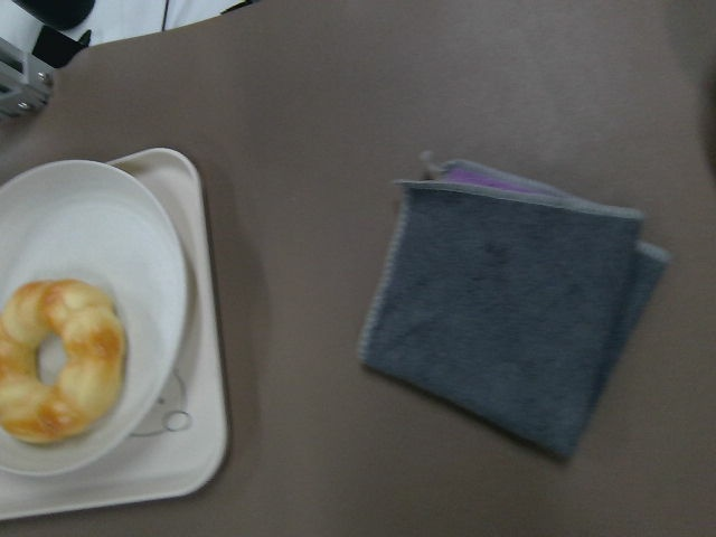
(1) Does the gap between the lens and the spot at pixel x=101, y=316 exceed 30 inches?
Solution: no
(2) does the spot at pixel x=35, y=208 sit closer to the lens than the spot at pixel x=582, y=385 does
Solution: no
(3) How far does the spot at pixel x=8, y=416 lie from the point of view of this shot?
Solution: 12.6 inches from the camera.
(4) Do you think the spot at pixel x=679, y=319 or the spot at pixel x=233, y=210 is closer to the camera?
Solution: The spot at pixel x=679, y=319 is closer.
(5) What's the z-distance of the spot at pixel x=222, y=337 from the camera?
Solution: Roughly 13.0 inches from the viewpoint.
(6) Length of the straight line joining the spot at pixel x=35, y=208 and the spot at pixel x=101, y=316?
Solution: Roughly 4.5 inches.
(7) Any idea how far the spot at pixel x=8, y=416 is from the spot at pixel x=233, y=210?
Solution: About 7.4 inches, straight-line.
